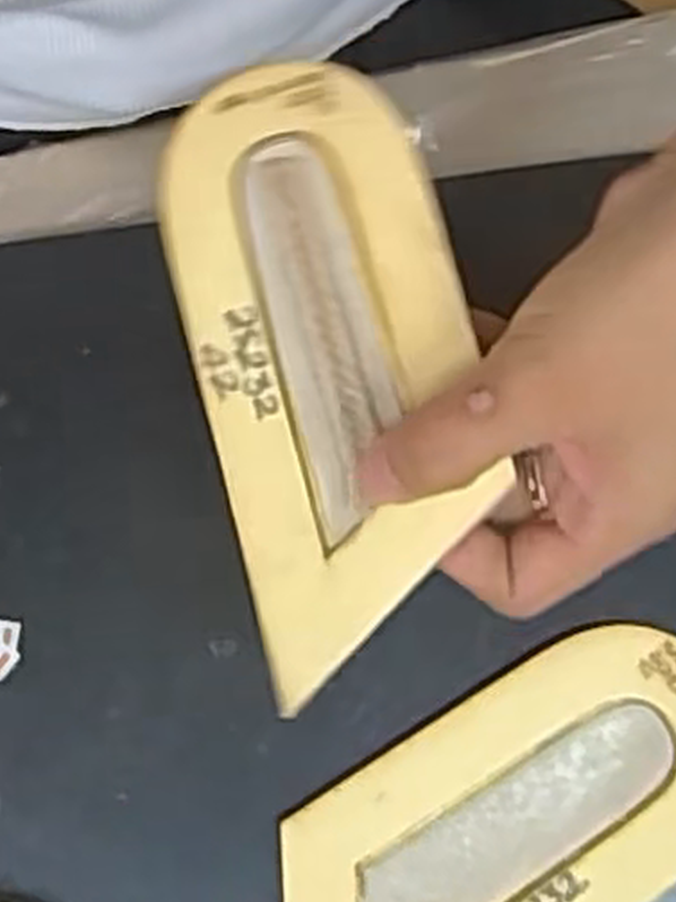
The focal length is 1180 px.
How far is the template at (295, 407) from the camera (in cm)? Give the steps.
Endpoints: (241, 72), (382, 627)
True size ≈ 14.6 cm
Apparent size = √((382 − 241)² + (627 − 72)²) = 573 px
Distance from the camera = focal length × true size ÷ apparent size = 1180 × 14.6 ÷ 573 = 30.1 cm
